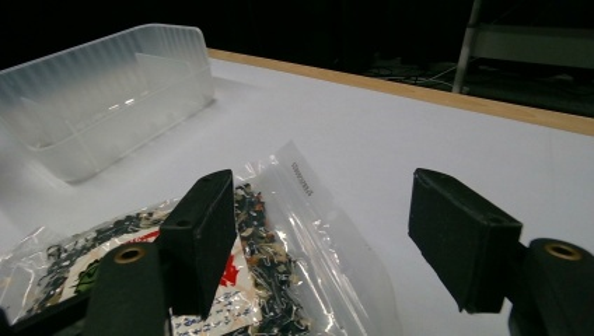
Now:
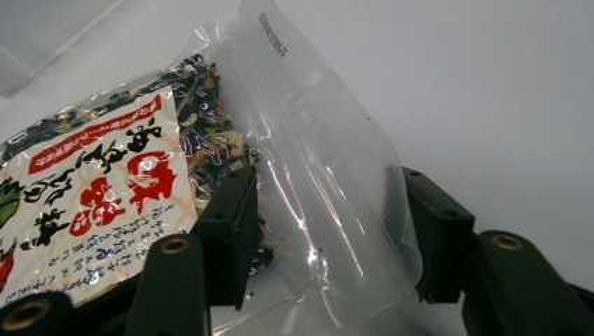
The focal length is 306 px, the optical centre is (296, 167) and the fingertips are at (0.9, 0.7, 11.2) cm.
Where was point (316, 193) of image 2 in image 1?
[337, 293]
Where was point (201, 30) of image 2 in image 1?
[249, 165]
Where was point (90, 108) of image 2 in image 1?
[165, 211]
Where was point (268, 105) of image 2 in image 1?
[300, 228]
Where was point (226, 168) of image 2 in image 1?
[274, 269]
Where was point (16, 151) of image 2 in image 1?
[105, 238]
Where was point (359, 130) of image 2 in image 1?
[364, 256]
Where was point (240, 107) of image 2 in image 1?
[280, 226]
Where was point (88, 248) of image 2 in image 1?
[177, 317]
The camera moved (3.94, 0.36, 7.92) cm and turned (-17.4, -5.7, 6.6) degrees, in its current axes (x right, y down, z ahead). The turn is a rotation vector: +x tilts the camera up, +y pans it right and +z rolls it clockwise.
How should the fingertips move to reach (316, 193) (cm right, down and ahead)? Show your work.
In image 1: (337, 293)
Lens distortion: small
Corrected for the turn = (337, 293) rotated by (17.4, 5.7, -6.6) degrees = (373, 188)
Disparity in x = 373 - 316 = 57 px
Pixels from centre = 373 - 296 = 77 px
Depth = (focal length · move right - pixels from centre · move ahead) / disparity = (306 · 3.94 - 77 · 7.92) / 57 = (1205.64 - 609.84) / 57 = 595.8 / 57 = 10.5 cm
Right of the camera = (x - centre x) · depth / focal length = (316 - 296) · 10.5 / 306 = 0.7 cm
Down from the camera = (y - centre y) · depth / focal length = (193 - 167) · 10.5 / 306 = 0.9 cm
From the fingertips = (right, down, depth) - fingertips = (0.7, 0.9, 10.5) - (0.9, 0.7, 11.2) = (-0.2, 0.2, -0.7) cm
Between the fingers? yes
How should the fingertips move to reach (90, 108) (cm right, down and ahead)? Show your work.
In image 1: (165, 211)
Lens distortion: small
Corrected for the turn = (165, 211) rotated by (17.4, 5.7, -6.6) degrees = (201, 130)
Disparity in x = 201 - 90 = 111 px
Pixels from centre = 201 - 296 = -95 px
Depth = (focal length · move right - pixels from centre · move ahead) / disparity = (306 · 3.94 - (-95) · 7.92) / 111 = (1205.64 - (-752.4)) / 111 = 1958.04 / 111 = 17.6 cm
Right of the camera ≈ -12.0 cm
Down from the camera ≈ -3.5 cm
From the fingertips = (right, down, depth) - fingertips = (-12.0, -3.5, 17.6) - (0.9, 0.7, 11.2) = (-12.9, -4.2, 6.4) cm
Between the fingers? no
